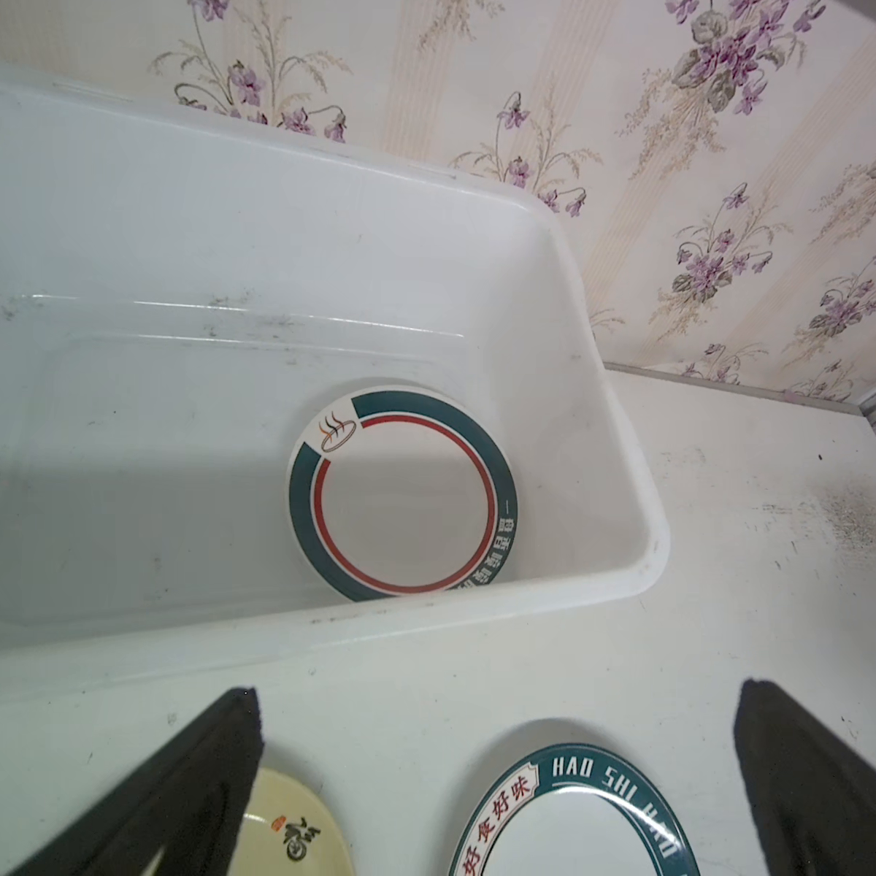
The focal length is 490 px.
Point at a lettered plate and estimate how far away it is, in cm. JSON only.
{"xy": [403, 497], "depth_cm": 38.8}
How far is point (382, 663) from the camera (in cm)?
33.2
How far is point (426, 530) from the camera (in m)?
0.38
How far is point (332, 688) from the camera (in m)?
0.32
